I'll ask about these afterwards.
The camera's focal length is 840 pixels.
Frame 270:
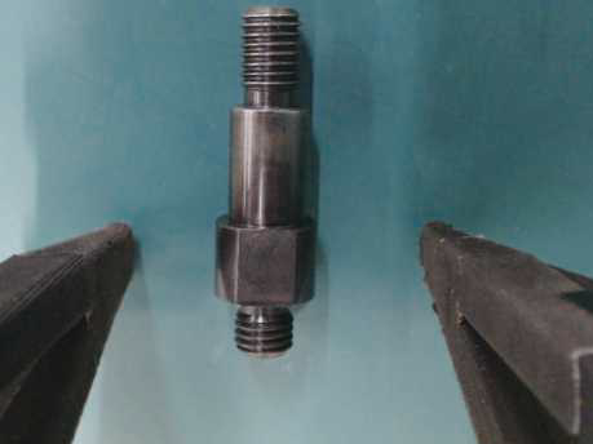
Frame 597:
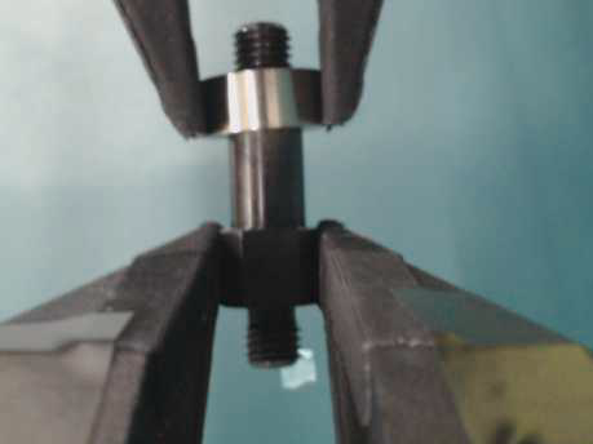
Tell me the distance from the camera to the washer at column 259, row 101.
~15.8 centimeters
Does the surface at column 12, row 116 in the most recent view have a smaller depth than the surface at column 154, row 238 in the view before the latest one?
no
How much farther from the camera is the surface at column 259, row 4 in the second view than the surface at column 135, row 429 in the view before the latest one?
18.7 centimeters
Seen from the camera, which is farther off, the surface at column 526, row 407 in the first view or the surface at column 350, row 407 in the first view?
the surface at column 350, row 407 in the first view
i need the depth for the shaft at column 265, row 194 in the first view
~15.3 centimeters
